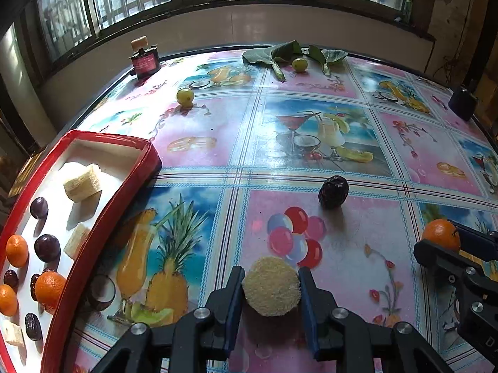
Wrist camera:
> Not the length, the width: how wide is the dark wrinkled date? (in cm)
Best guess: 1.8 cm.
> Calculate the distance from the red tray at pixel (108, 222) to the dark wrinkled date at pixel (333, 192). (in cm)
It's about 15.8 cm.
> From the camera, how far is the red tray? (in cm)
Depth: 12.5 cm.
> From where the camera stands, is the dark wrinkled date or the small red bottle closer?
The dark wrinkled date is closest.
